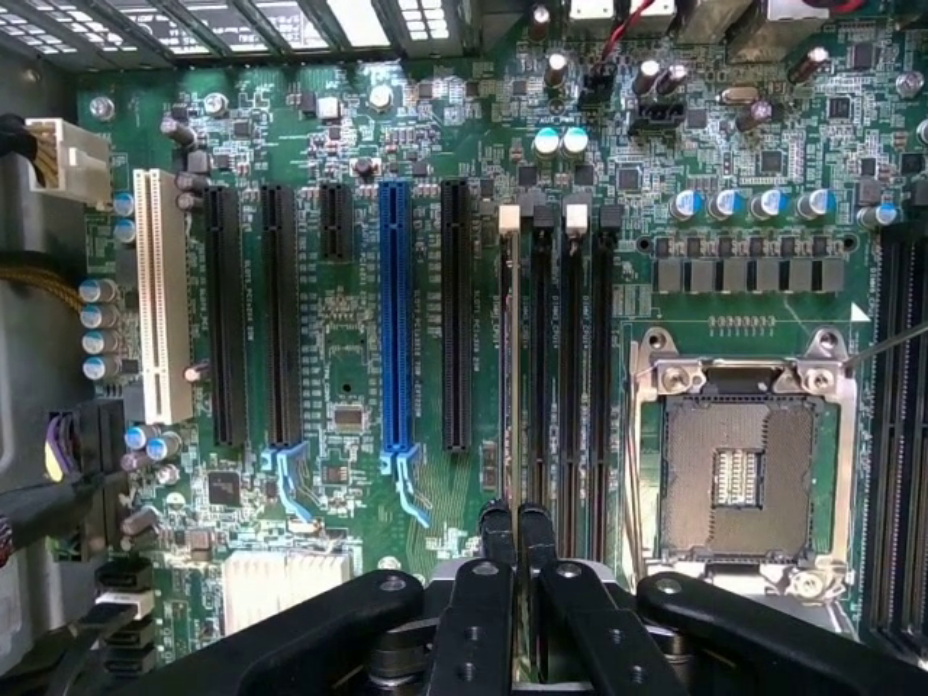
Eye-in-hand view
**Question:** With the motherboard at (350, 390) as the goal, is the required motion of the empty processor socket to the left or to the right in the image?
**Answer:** left

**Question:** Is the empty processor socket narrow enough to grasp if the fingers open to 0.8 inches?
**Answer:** Nope.

